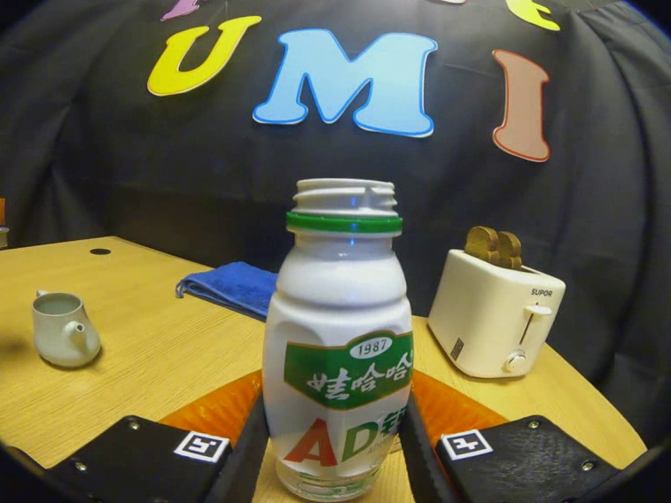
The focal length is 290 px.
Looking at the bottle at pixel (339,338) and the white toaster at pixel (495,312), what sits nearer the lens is the bottle.
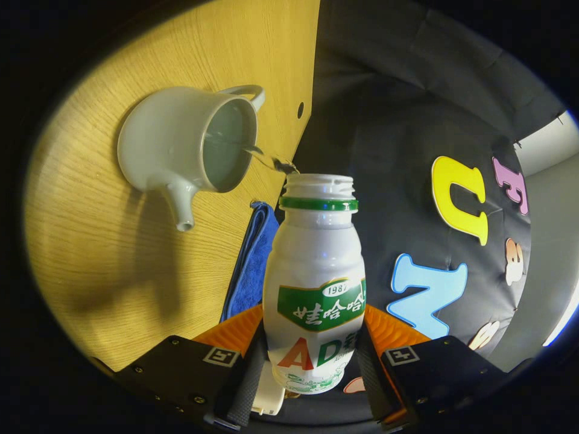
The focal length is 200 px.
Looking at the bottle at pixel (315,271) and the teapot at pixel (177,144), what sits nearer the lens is the teapot.
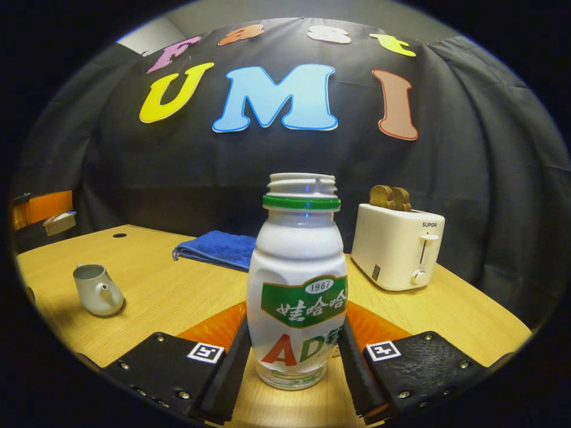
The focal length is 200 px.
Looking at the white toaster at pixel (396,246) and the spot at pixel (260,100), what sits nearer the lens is the white toaster at pixel (396,246).
